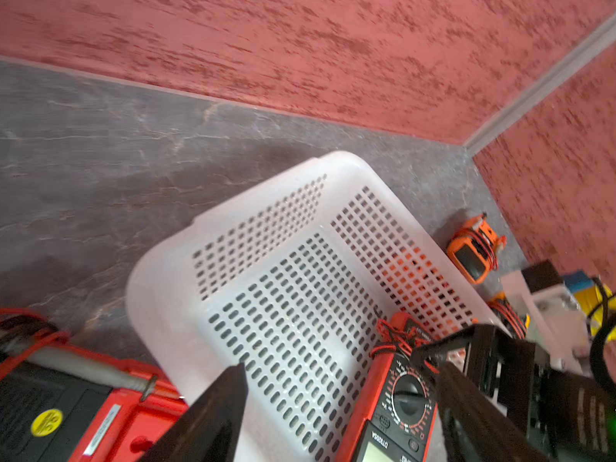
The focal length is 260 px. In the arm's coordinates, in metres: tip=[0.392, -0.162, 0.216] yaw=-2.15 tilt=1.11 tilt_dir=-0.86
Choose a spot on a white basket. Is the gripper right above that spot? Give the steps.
White basket: pixel (269, 287)
Going straight down, the gripper lands at: (238, 395)
Gap right in the picture ≈ 0.015 m
Gap up in the picture ≈ 0.102 m
Picture right, in the arm's axes = (cos(yaw), sin(yaw)) = (cos(-2.15), sin(-2.15)) = (-0.547, -0.837)
Picture up, in the arm's axes = (-sin(yaw), cos(yaw)) = (0.837, -0.547)
Move = gap right · picture right + gap up · picture up = 0.015 · (-0.547, -0.837) + 0.102 · (0.837, -0.547) = (0.077, -0.068) m
Goal = tip + move = (0.392, -0.162) + (0.077, -0.068) = (0.469, -0.230) m
Length of the move = √(0.077² + (-0.068)²) = 0.103 m
Lined up (within 0.02 m)? 0.103 ≥ 0.02, so no
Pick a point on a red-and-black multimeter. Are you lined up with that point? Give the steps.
Red-and-black multimeter: pixel (392, 417)
Going straight down, the gripper lands at: (238, 395)
Gap right in the picture ≈ 0.149 m
Gap up in the picture ≈ -0.017 m
Picture right, in the arm's axes = (cos(yaw), sin(yaw)) = (cos(-2.15), sin(-2.15)) = (-0.547, -0.837)
Picture up, in the arm's axes = (-sin(yaw), cos(yaw)) = (0.837, -0.547)
Move = gap right · picture right + gap up · picture up = 0.149 · (-0.547, -0.837) + (-0.017) · (0.837, -0.547) = (-0.096, -0.115) m
Goal = tip + move = (0.392, -0.162) + (-0.096, -0.115) = (0.296, -0.277) m
Length of the move = √((-0.096)² + (-0.115)²) = 0.150 m
Lined up (within 0.02 m)? 0.150 ≥ 0.02, so no
